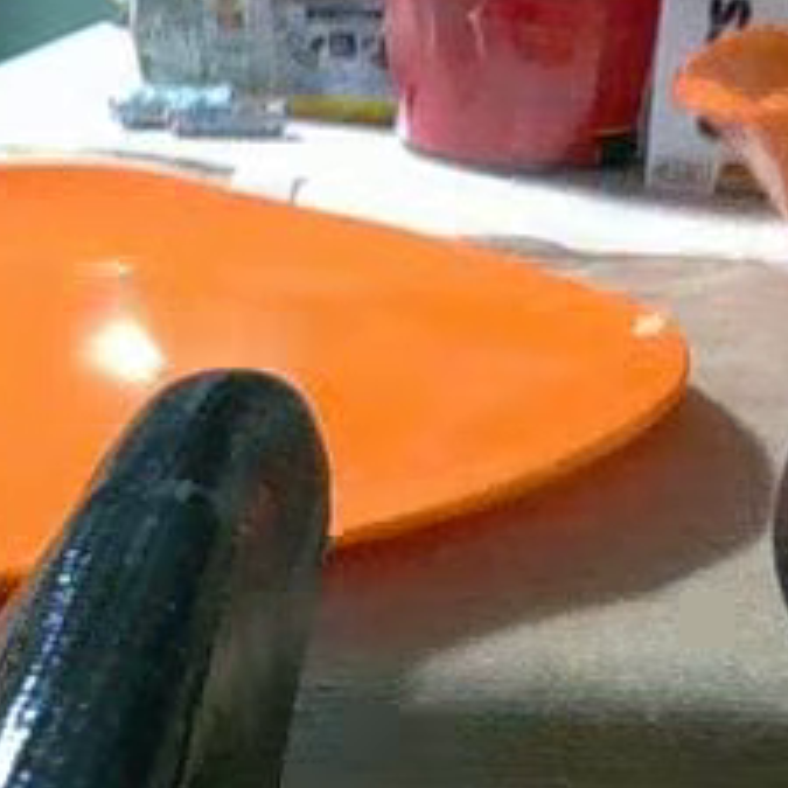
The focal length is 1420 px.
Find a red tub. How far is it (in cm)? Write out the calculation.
Pixel: (520, 26)
Edges: (386, 43), (653, 43)
Size in pixels = 653 - 386 = 267 px
Actual size ≈ 10.0 cm
Depth = focal length * actual size / size in pixels = 1420 * 10.0 / 267 = 53.2 cm
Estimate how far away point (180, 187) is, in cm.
39.4
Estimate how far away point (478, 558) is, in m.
0.224
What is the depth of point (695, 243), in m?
0.428
